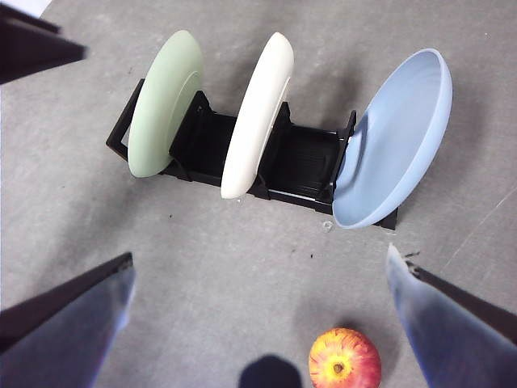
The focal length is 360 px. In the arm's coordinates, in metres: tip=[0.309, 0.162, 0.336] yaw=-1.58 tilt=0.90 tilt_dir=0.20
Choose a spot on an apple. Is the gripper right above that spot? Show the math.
Apple: pixel (345, 359)
Where the gripper would land: (326, 344)
Gap right in the picture ≈ 0.017 m
Gap up in the picture ≈ -0.013 m
Picture right, in the arm's axes = (cos(yaw), sin(yaw)) = (cos(-1.58), sin(-1.58)) = (-0.009, -1.000)
Picture up, in the arm's axes = (-sin(yaw), cos(yaw)) = (1.000, -0.009)
Move = gap right * picture right + gap up * picture up = 0.017 * (-0.009, -1.000) + (-0.013) * (1.000, -0.009) = (-0.013, -0.017) m
New position = tip + move = (0.309, 0.162) + (-0.013, -0.017) = (0.296, 0.145) m
Length of the move = sqrt((-0.013)^2 + (-0.017)^2) = 0.021 m
Lined up (within 0.02 m)? 0.021 >= 0.02, so no
